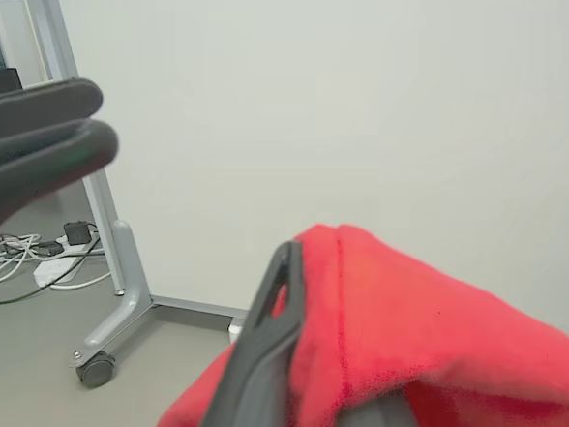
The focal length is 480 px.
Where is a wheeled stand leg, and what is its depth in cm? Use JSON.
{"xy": [90, 357], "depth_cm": 83.2}
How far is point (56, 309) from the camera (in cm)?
109.0
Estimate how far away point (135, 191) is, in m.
0.845
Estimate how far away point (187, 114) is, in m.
0.733
